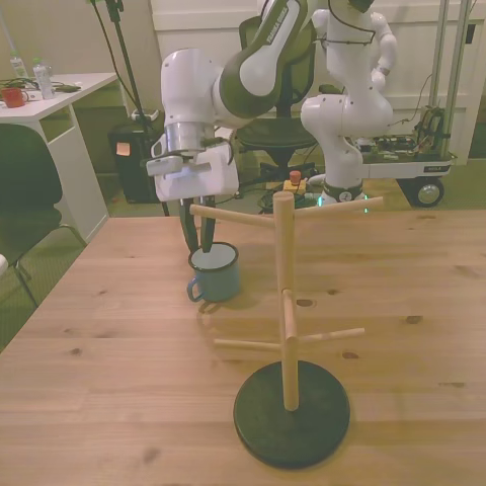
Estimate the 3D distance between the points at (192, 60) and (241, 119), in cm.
12.4
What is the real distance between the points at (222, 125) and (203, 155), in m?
0.118
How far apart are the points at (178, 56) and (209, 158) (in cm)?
17.9
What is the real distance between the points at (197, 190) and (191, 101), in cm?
14.9
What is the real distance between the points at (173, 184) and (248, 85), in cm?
22.9
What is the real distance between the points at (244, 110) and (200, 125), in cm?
8.5
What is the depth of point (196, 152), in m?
0.676
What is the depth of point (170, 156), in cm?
71.7
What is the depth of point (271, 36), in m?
0.650
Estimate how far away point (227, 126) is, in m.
0.751
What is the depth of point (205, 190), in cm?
67.3
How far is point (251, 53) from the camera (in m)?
0.630
